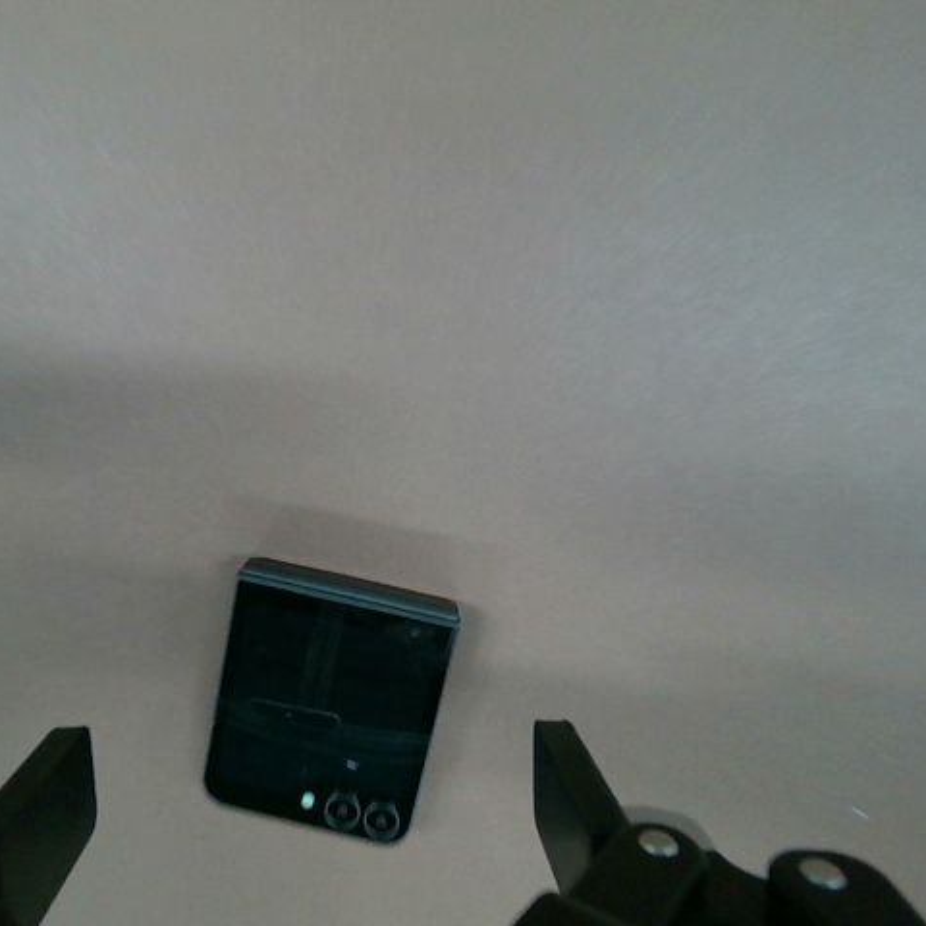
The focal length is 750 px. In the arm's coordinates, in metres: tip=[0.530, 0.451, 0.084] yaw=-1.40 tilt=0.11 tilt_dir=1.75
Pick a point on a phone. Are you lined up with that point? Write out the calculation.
Phone: pixel (332, 697)
Where the gripper would land: (352, 630)
Error right in the image ≈ -0.007 m
Error up in the image ≈ -0.023 m
Image right, in the arm's axes = (cos(yaw), sin(yaw)) = (cos(-1.40), sin(-1.40)) = (0.170, -0.985)
Image up, in the arm's axes = (-sin(yaw), cos(yaw)) = (0.985, 0.170)
Move = error right * image right + error up * image up = -0.007 * (0.170, -0.985) + (-0.023) * (0.985, 0.170) = (-0.024, 0.003) m
Goal = tip + move = (0.530, 0.451) + (-0.024, 0.003) = (0.506, 0.454) m
Length of the move = sqrt((-0.024)^2 + 0.003^2) = 0.024 m
Lined up (within 0.02 m)? 0.024 >= 0.02, so no
